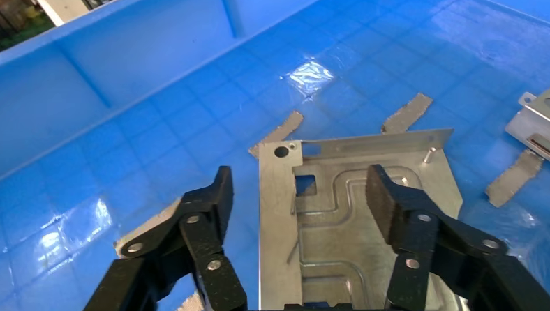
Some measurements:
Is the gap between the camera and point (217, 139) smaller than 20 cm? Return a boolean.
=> false
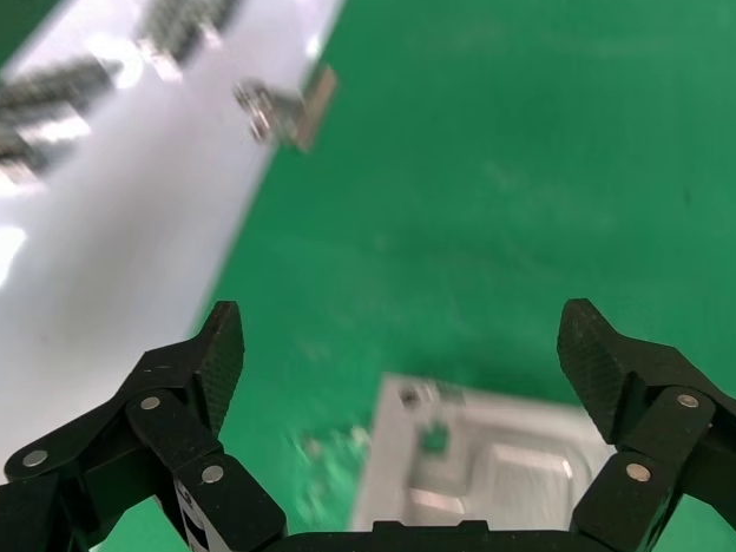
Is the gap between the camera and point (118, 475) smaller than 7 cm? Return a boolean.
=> false
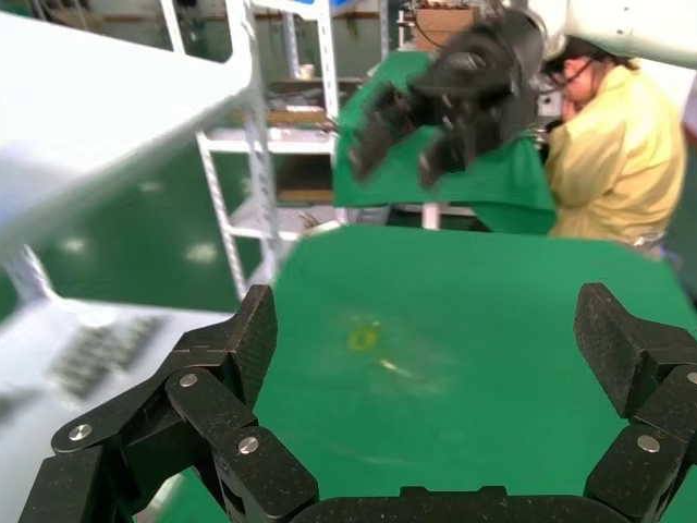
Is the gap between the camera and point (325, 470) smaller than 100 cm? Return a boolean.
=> true
